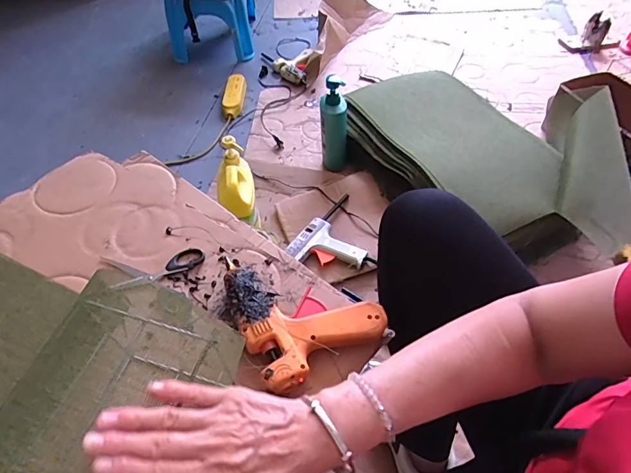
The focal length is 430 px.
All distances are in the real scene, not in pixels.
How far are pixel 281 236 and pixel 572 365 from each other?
0.75m

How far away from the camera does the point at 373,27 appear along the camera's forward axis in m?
1.60

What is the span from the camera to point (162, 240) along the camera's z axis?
23.60 inches

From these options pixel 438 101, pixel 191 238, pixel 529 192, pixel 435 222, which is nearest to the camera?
pixel 435 222

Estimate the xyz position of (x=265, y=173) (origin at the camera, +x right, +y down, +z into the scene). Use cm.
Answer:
(-13.1, -16.6, 112.0)

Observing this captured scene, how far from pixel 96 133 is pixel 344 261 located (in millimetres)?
865

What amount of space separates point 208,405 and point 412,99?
0.96 metres

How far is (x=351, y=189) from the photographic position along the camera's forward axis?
1072 mm

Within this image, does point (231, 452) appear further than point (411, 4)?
No

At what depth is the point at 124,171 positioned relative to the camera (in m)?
0.68

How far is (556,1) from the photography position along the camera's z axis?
1.71 m

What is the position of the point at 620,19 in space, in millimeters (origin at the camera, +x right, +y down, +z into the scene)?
(1203, -855, 1685)

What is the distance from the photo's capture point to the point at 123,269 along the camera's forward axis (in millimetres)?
568

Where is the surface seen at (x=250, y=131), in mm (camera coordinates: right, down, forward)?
(-192, -309, 1255)

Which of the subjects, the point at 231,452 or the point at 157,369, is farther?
the point at 157,369

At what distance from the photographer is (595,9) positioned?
167.9cm

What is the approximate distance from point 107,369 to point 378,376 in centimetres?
21.3

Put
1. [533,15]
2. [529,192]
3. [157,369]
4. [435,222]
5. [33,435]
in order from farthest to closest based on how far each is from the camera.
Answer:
[533,15] > [529,192] > [435,222] > [157,369] > [33,435]

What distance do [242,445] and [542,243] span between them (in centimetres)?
86.2

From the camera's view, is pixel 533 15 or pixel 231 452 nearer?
pixel 231 452

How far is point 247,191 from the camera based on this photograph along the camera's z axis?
34.51 inches

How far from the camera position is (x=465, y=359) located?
35.0 cm

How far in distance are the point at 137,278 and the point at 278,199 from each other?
1.870 feet
